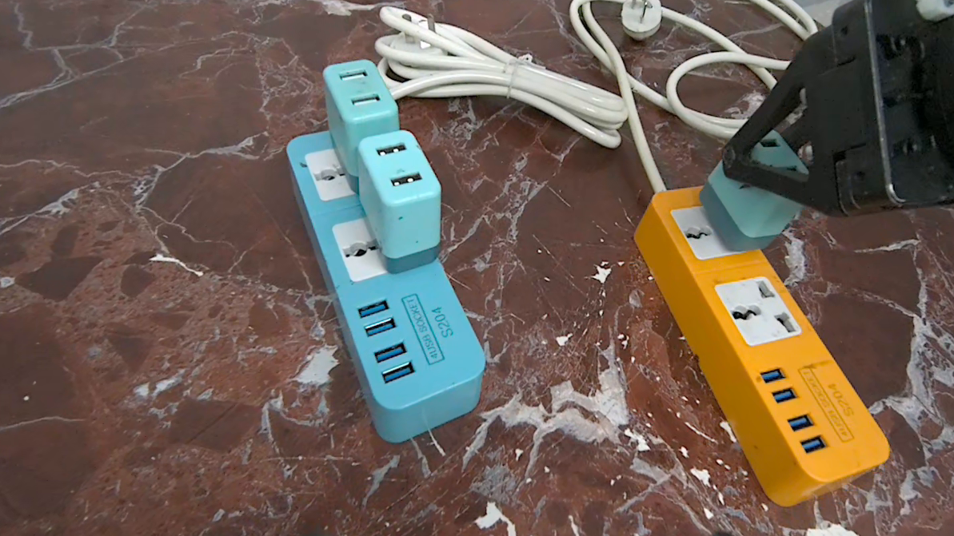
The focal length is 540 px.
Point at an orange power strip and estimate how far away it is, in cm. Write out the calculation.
Location: (756, 321)
Endpoints: (702, 368), (800, 311)
Span in pixels = √((800 − 702)² + (368 − 311)²) = 113 px
Actual span ≈ 5.6 cm
Depth = focal length × actual span ÷ span in pixels = 540 × 5.6 ÷ 113 = 26.8 cm
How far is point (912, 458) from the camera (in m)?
0.27
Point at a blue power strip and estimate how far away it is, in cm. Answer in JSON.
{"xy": [393, 312], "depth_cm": 23.8}
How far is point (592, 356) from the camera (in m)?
0.28
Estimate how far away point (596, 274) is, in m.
0.31
